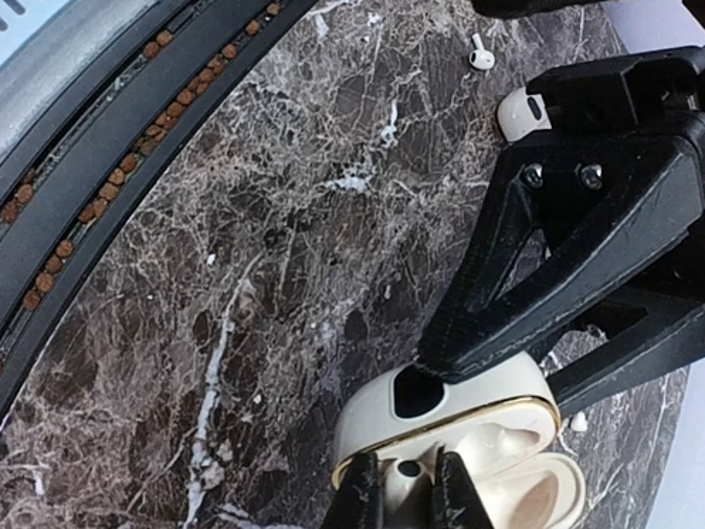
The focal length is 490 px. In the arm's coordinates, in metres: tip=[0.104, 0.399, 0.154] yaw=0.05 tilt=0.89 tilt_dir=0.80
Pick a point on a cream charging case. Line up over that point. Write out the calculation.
Cream charging case: pixel (497, 417)
Spot straight below the gripper: (193, 369)
Gap right in the image: about 0.012 m
Gap up in the image: about 0.013 m (as if seen from straight overhead; perspective puts the point's pixel below the landing spot)
Image right, in the arm's axes = (cos(yaw), sin(yaw)) = (cos(0.05), sin(0.05)) = (0.999, 0.050)
Image up, in the arm's axes = (-sin(yaw), cos(yaw)) = (-0.050, 0.999)
Move = gap right * image right + gap up * image up = 0.012 * (0.999, 0.050) + 0.013 * (-0.050, 0.999) = (0.011, 0.014) m
Target = tip + move = (0.104, 0.399) + (0.011, 0.014) = (0.115, 0.413) m
Distance to move = sqrt(0.011^2 + 0.014^2) = 0.018 m
Lined up already (within 0.02 m)? 0.018 < 0.02, so yes
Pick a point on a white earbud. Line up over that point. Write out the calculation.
White earbud: pixel (481, 58)
Spot straight below the gripper: (193, 369)
Gap right in the image: about 0.190 m
Gap up in the image: about 0.201 m
Image right, in the arm's axes = (cos(yaw), sin(yaw)) = (cos(0.05), sin(0.05)) = (0.999, 0.050)
Image up, in the arm's axes = (-sin(yaw), cos(yaw)) = (-0.050, 0.999)
Move = gap right * image right + gap up * image up = 0.190 * (0.999, 0.050) + 0.201 * (-0.050, 0.999) = (0.180, 0.210) m
Target = tip + move = (0.104, 0.399) + (0.180, 0.210) = (0.284, 0.609) m
Distance to move = sqrt(0.180^2 + 0.210^2) = 0.277 m
Lined up already (within 0.02 m)? 0.277 >= 0.02, so no
